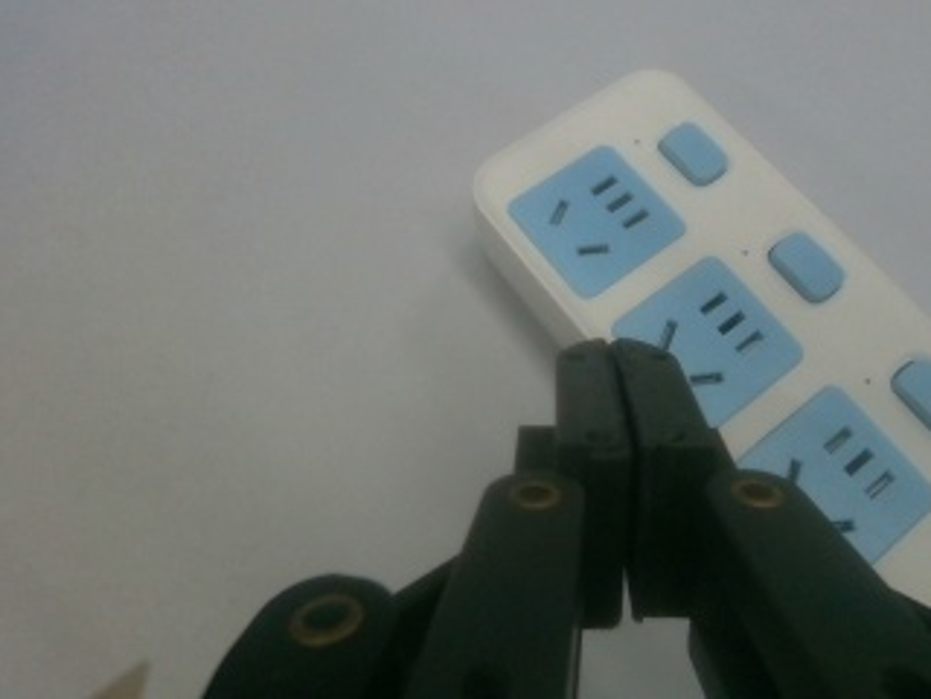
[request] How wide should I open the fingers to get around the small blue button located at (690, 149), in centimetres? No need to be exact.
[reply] About 2 cm.
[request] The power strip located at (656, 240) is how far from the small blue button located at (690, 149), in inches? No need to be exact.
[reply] Estimated: 1 in.
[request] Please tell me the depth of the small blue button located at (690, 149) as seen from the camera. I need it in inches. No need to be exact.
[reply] I'd estimate 7 in.
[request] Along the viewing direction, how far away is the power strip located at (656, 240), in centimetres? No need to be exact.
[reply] Its depth is about 16 cm.
